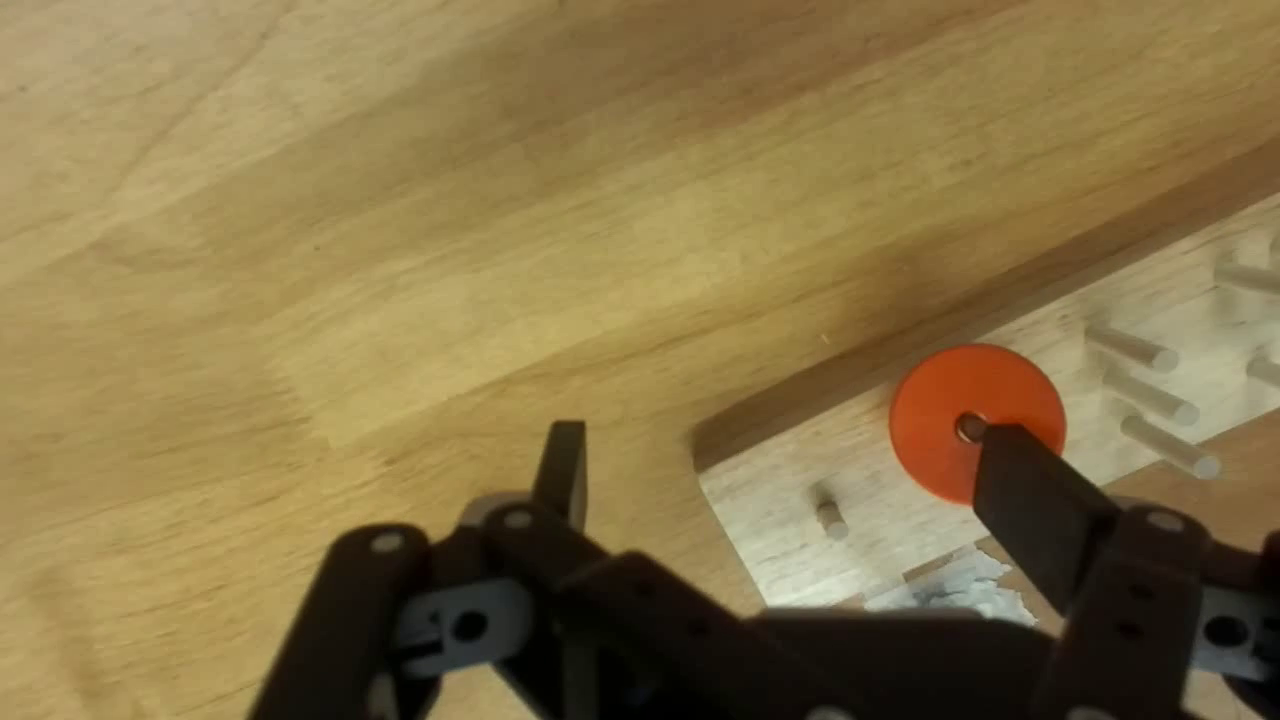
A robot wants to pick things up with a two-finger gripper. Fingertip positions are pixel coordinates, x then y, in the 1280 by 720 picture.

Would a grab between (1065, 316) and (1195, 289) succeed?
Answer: No

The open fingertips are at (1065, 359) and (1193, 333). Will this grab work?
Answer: Yes

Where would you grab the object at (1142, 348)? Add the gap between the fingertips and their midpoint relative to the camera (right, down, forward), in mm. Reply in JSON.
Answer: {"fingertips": [[1066, 379], [1192, 355]], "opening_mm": 31, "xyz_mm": [121, 1, 183]}

